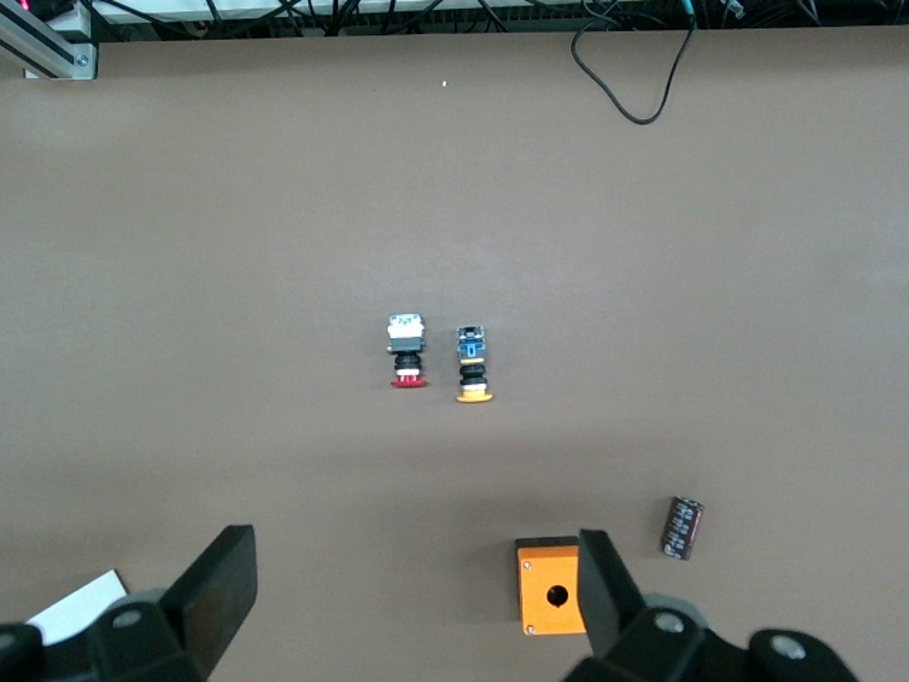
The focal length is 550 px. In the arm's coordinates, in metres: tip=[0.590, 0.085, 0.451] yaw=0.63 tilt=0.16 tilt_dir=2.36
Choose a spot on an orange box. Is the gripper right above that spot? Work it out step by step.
Orange box: at (547, 560)
Where the gripper would land: (456, 412)
Error right in the picture ≈ 0.092 m
Error up in the picture ≈ -0.146 m
Picture right, in the arm's axes = (cos(yaw), sin(yaw)) = (cos(0.63), sin(0.63)) = (0.808, 0.589)
Picture up, in the arm's axes = (-sin(yaw), cos(yaw)) = (-0.589, 0.808)
Move = error right × picture right + error up × picture up = 0.092 × (0.808, 0.589) + (-0.146) × (-0.589, 0.808) = (0.160, -0.064) m
New position = tip + move = (0.590, 0.085) + (0.160, -0.064) = (0.750, 0.021) m
Distance to move = √(0.160² + (-0.064)²) = 0.172 m
Lined up (within 0.02 m)? 0.172 ≥ 0.02, so no
